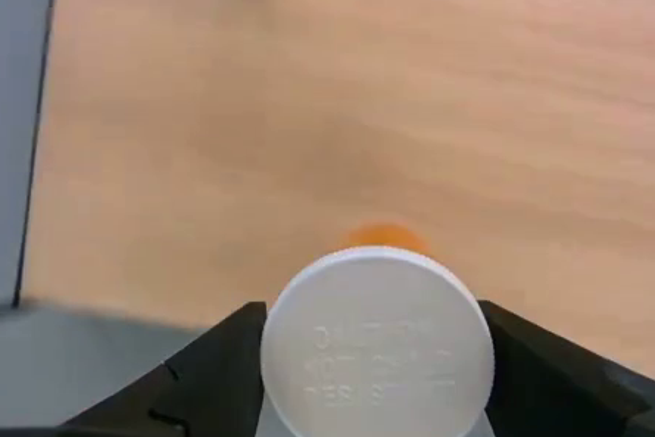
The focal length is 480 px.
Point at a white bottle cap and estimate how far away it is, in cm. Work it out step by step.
Pixel: (377, 349)
Edge pixels: (261, 357), (493, 357)
Size in the image = 493 - 261 = 232 px
Real size: about 4.3 cm
Depth = focal length * real size / size in the image = 480 * 4.3 / 232 = 8.9 cm
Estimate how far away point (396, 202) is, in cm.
18.6
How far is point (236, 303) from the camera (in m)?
0.189
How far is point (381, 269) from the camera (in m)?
0.086
